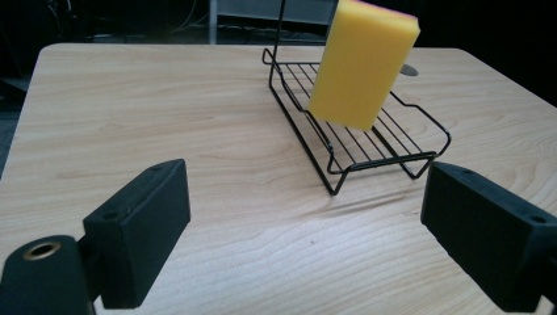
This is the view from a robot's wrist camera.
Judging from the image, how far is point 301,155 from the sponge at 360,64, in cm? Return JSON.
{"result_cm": 10.9}

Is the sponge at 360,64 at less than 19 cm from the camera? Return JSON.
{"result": false}

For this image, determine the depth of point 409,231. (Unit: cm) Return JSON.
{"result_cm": 26.4}

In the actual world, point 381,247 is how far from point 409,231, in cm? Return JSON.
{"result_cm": 3.7}

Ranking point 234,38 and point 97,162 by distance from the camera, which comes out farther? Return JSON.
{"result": "point 234,38"}

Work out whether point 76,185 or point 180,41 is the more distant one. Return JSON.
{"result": "point 180,41"}

